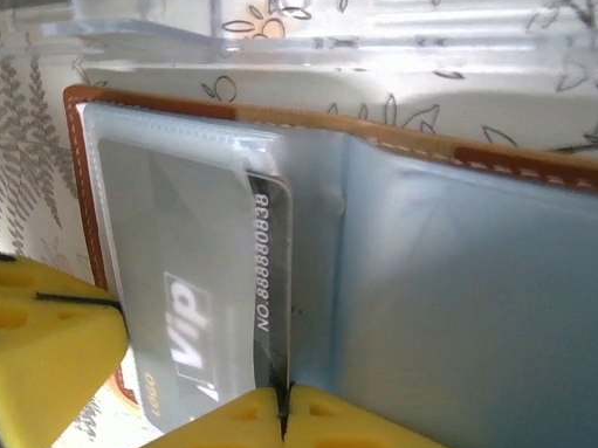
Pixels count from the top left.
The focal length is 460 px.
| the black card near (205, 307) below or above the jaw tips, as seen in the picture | Above. |
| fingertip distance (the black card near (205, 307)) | 1 inch. |
